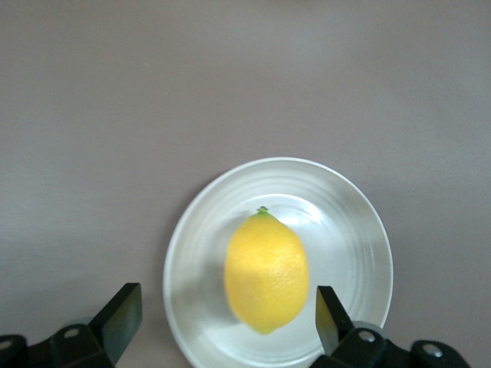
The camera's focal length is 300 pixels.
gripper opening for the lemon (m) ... 0.067
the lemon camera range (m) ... 0.193
